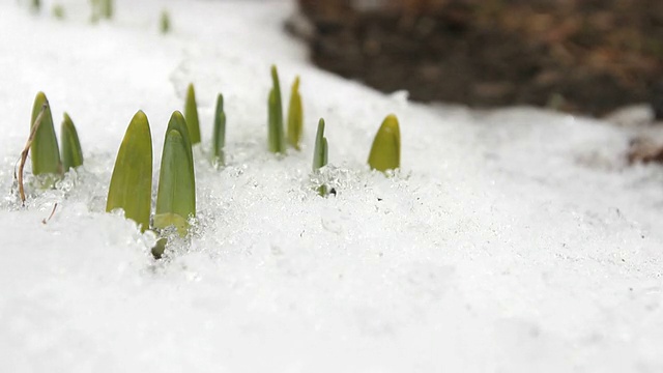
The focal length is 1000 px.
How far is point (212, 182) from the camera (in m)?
0.461
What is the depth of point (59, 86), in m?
0.514
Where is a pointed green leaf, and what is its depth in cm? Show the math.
Pixel: (134, 173)
Endpoints: (130, 218), (139, 111)
Size in pixels = sqrt((139 - 130)**2 + (218 - 111)**2) = 107 px
Real size ~ 4.3 cm
Distance from the camera = focal length * real size / size in pixels = 1000 * 4.3 / 107 = 40.2 cm
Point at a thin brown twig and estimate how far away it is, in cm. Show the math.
Pixel: (28, 150)
Endpoints: (21, 204), (47, 101)
Size in pixels = sqrt((47 - 21)**2 + (204 - 101)**2) = 106 px
Real size ~ 4.4 cm
Distance from the camera = focal length * real size / size in pixels = 1000 * 4.4 / 106 = 41.5 cm
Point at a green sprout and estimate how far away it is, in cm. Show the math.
Pixel: (176, 178)
Endpoints: (177, 232), (178, 112)
Size in pixels = sqrt((178 - 177)**2 + (232 - 112)**2) = 120 px
Real size ~ 4.8 cm
Distance from the camera = focal length * real size / size in pixels = 1000 * 4.8 / 120 = 40.0 cm
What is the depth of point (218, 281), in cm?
38.7
